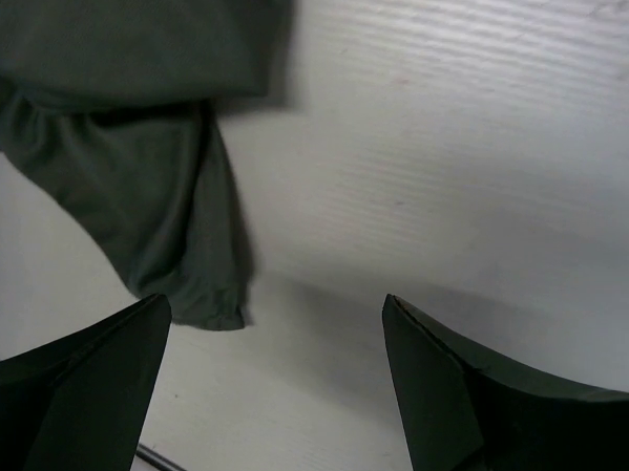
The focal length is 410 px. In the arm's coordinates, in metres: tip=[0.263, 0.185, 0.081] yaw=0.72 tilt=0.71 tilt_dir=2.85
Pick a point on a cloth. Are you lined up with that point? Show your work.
Cloth: pixel (90, 91)
Where the gripper would land if lowered vertically: (337, 254)
Gap right in the image ≈ -0.092 m
Gap up in the image ≈ 0.075 m
Image right, in the arm's axes = (cos(yaw), sin(yaw)) = (cos(0.72), sin(0.72)) = (0.752, 0.659)
Image up, in the arm's axes = (-sin(yaw), cos(yaw)) = (-0.659, 0.752)
Move = gap right × image right + gap up × image up = -0.092 × (0.752, 0.659) + 0.075 × (-0.659, 0.752) = (-0.119, -0.004) m
New position = tip + move = (0.263, 0.185) + (-0.119, -0.004) = (0.144, 0.181) m
Length of the move = √((-0.119)² + (-0.004)²) = 0.119 m
Lined up (within 0.02 m)? 0.119 ≥ 0.02, so no
